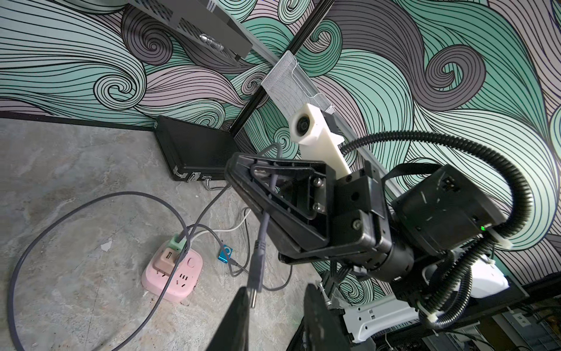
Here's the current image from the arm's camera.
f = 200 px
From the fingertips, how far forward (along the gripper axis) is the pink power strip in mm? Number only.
188
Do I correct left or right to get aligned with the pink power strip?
left
